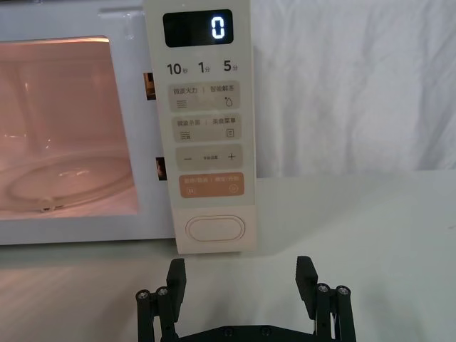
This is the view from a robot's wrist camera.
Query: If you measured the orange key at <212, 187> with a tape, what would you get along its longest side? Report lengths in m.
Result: about 0.058 m
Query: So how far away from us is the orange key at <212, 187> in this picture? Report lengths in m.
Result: about 0.255 m
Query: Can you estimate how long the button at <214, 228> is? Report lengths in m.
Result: about 0.056 m
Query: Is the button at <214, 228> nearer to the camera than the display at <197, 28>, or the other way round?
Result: the display
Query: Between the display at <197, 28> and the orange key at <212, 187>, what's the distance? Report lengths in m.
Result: about 0.129 m
